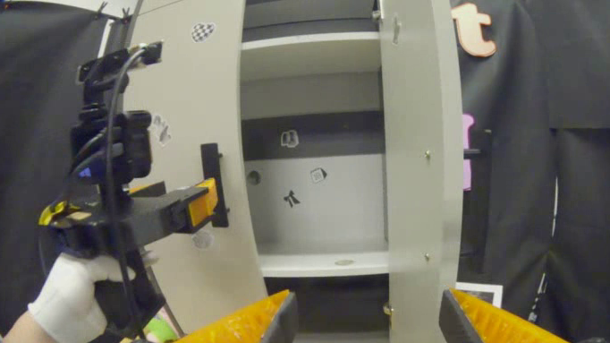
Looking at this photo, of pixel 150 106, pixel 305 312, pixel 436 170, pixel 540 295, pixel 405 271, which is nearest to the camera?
pixel 436 170

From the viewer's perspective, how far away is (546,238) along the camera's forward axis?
2.740 feet

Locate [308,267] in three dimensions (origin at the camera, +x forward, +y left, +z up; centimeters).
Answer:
(52.4, -0.1, -20.7)

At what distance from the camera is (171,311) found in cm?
53.9

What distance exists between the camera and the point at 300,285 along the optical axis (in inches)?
28.64

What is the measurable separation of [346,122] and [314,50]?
0.939 feet

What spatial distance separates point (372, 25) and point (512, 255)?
3.552ft

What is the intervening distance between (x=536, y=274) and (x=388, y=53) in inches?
48.07

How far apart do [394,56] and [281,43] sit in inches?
8.41

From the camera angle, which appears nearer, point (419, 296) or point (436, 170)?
point (436, 170)

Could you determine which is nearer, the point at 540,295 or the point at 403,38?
the point at 403,38

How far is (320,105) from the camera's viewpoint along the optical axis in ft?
2.437

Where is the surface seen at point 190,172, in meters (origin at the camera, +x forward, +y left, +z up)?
(0.466, 0.199, 0.000)

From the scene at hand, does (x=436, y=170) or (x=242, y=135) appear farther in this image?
(x=242, y=135)

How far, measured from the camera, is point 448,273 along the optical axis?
0.609ft

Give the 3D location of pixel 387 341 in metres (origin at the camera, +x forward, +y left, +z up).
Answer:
(0.538, -0.172, -0.450)

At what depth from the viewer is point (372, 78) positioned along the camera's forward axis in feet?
2.282

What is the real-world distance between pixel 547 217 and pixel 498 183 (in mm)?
304

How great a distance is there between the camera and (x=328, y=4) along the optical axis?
0.575m

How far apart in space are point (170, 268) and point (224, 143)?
308 millimetres

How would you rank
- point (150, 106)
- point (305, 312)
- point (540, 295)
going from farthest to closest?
point (540, 295), point (305, 312), point (150, 106)

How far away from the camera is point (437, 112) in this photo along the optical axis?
182 millimetres

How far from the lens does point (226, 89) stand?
0.439m
